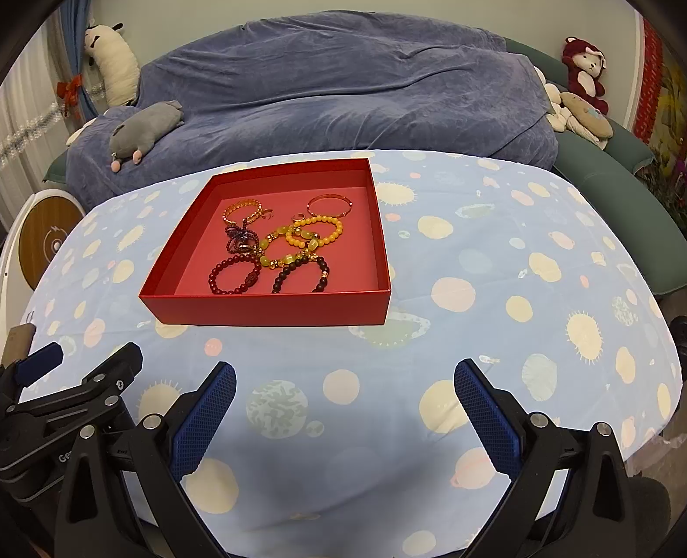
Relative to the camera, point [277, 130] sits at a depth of 806 millimeters.
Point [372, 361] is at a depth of 218 millimeters.
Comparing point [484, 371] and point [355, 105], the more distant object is point [355, 105].
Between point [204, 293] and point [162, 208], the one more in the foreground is point [204, 293].
